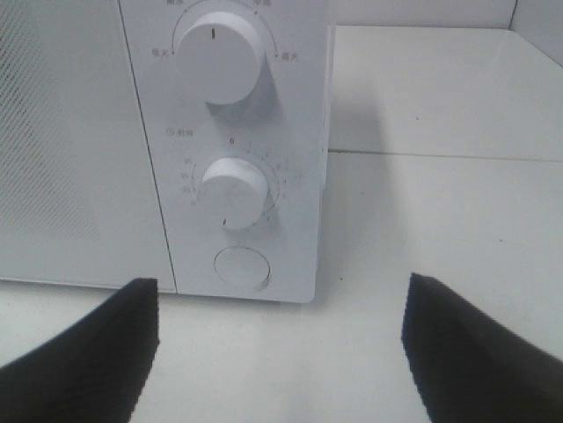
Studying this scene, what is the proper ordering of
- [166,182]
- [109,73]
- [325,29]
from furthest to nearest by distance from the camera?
[166,182]
[109,73]
[325,29]

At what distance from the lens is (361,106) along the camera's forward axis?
61.5cm

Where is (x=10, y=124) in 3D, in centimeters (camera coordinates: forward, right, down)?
(24.2, -14.8, -3.8)

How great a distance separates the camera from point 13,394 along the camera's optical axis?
6.6 cm

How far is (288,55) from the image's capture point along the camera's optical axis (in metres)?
0.20

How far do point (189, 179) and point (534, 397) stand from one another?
20.6 cm

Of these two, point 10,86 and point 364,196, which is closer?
point 10,86

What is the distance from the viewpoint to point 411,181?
45.9 cm

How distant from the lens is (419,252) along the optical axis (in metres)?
0.37

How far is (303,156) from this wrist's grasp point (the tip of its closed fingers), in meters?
0.12

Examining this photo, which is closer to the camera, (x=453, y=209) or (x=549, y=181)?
(x=453, y=209)

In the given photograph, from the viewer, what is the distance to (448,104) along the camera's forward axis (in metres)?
0.63

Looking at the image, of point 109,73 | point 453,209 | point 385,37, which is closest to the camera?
point 109,73

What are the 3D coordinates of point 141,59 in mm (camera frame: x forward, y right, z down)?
(212, -67, -65)

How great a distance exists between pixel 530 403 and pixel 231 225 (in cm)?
18.6

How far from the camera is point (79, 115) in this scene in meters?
0.23

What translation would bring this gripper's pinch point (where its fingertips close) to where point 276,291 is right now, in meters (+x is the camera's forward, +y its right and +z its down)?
(0.170, -0.003, 0.032)

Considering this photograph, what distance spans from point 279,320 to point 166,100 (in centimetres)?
16.8

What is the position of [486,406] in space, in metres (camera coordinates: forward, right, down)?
(0.080, 0.037, 0.038)

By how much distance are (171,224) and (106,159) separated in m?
0.05

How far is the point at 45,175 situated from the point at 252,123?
13.1 cm

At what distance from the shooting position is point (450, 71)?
739 mm

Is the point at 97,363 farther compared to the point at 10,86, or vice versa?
the point at 10,86

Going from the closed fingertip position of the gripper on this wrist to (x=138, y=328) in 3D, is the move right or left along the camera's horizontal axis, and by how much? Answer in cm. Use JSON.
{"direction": "left", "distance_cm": 3.4}

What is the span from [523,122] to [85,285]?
0.55m

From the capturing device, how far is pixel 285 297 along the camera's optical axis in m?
0.29

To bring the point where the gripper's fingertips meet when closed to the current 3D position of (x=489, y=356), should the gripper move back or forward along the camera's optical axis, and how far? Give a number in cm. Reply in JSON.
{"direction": "back", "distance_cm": 4.1}
